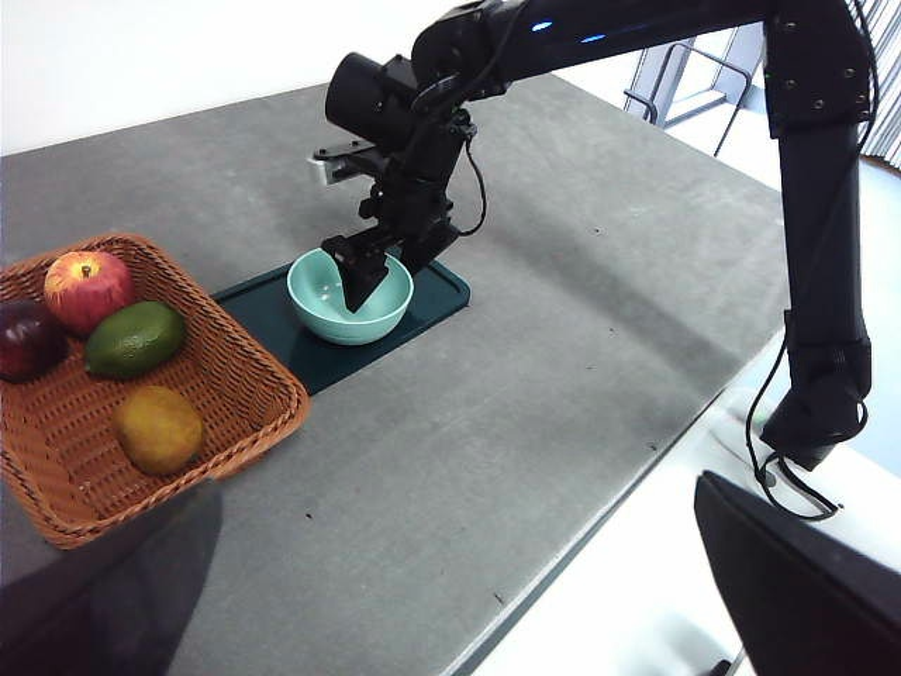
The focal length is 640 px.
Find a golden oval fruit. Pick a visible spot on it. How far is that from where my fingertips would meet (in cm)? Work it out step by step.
Where the fingertips would meet: pixel (466, 492), depth ~ 12.3 cm
Golden oval fruit: pixel (159, 430), depth ~ 47.3 cm
Ahead = object depth - fingertip depth = 47.3 - 12.3 = 35.0 cm
Right of the fingertips ~ -22.3 cm
Down from the fingertips ~ 3.8 cm
Total distance = sqrt(ahead**2 + right**2 + down**2) = sqrt(35.0**2 + (-22.3)**2 + 3.8**2) = 41.7 cm
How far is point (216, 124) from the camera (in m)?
0.91
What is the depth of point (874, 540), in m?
0.56
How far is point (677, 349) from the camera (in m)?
0.72
